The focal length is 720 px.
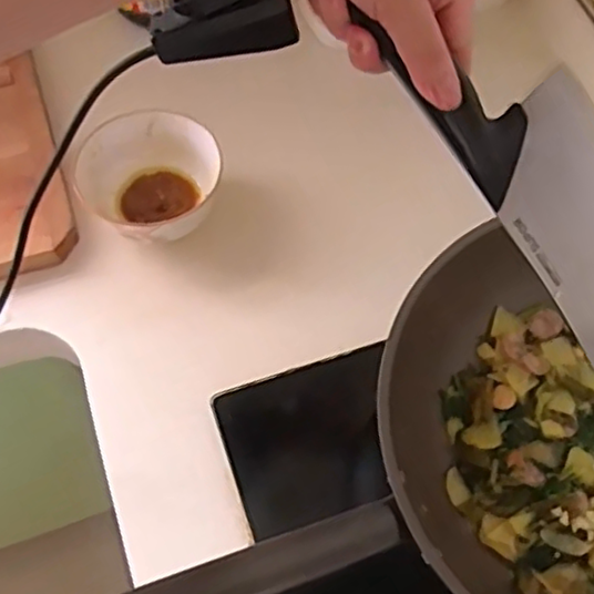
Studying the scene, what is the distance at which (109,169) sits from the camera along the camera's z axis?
694 mm

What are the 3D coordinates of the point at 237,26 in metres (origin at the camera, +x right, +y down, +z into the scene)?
(-0.028, -0.128, 0.348)

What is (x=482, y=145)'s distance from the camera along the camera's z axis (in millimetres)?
370

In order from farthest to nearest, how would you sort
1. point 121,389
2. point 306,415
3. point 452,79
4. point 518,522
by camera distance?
point 306,415
point 121,389
point 518,522
point 452,79

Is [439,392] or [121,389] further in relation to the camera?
[121,389]

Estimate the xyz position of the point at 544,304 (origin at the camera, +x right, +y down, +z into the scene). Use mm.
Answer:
(197, 6, 559)

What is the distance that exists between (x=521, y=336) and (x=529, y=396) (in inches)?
2.01

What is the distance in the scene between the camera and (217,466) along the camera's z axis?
0.578 metres

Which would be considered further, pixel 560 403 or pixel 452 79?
pixel 560 403

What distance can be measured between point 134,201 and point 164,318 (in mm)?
131

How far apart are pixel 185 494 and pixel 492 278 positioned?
0.964 ft

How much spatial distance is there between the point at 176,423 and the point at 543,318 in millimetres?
312

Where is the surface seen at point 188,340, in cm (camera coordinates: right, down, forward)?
(-9.6, 4.0, 64.6)

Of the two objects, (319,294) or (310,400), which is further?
(310,400)

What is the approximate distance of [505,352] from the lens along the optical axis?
0.554 meters

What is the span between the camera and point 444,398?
20.99 inches

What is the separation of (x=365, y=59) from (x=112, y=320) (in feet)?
1.298

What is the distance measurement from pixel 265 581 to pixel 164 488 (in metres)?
0.190

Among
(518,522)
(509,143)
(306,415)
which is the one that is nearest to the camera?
(509,143)

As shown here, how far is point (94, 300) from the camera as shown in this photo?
67.1 centimetres

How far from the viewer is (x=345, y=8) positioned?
0.334 m

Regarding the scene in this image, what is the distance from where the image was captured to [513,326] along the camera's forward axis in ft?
1.844

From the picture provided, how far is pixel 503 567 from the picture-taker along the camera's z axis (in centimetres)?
47.7
